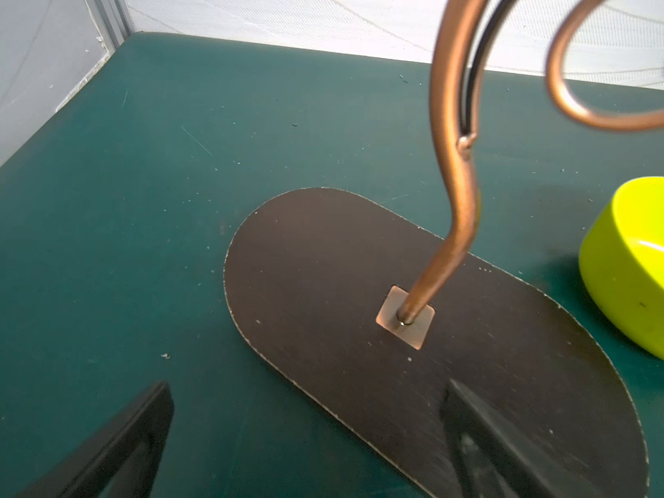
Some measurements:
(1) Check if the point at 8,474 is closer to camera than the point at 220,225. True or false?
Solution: True.
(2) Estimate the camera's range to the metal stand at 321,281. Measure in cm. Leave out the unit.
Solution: 16.5
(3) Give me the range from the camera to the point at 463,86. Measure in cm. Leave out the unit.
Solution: 7.6
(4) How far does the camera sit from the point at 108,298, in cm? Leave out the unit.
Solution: 15.4
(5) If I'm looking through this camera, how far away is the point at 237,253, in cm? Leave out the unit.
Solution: 17.0
